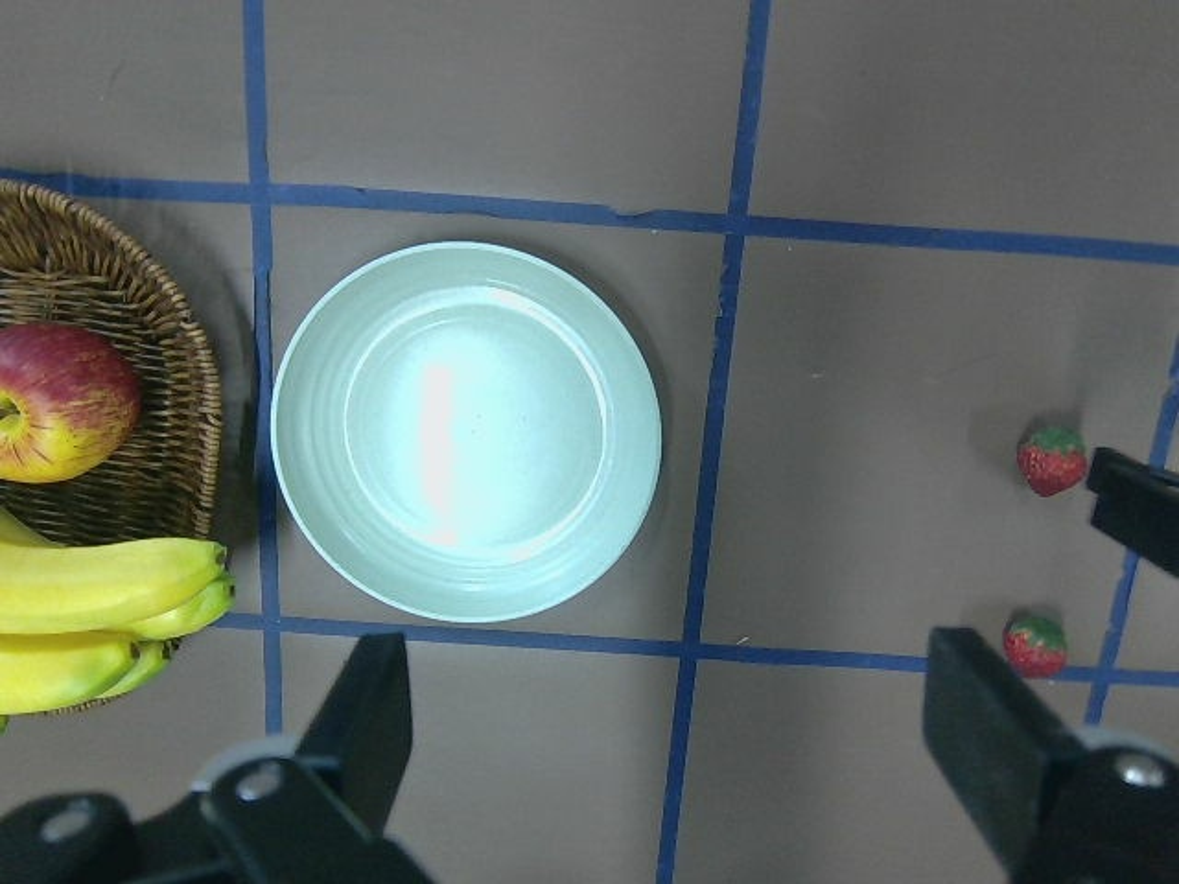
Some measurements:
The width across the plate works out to 196 mm.
